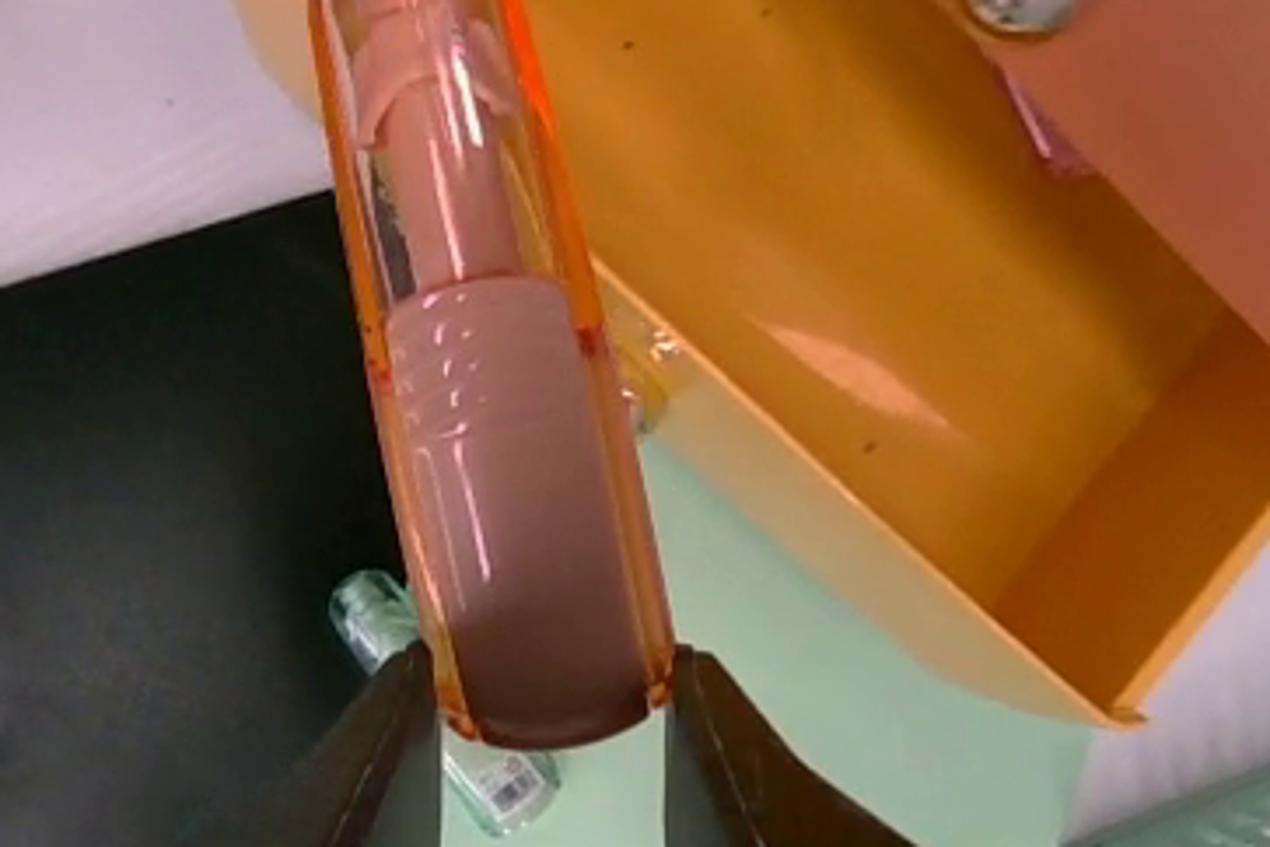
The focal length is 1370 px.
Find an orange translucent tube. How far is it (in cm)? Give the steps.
Pixel: (481, 316)
Opposite edges: (365, 351), (598, 304)
Apparent span = sqrt((598 - 365)^2 + (351 - 304)^2) = 238 px
Actual span: about 2.6 cm
Depth = focal length * actual span / apparent span = 1370 * 2.6 / 238 = 15.0 cm
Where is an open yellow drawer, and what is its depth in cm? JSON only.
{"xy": [823, 173], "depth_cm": 31.7}
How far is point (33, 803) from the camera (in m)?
0.378
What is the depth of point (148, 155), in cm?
39.0
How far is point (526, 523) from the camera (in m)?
0.142
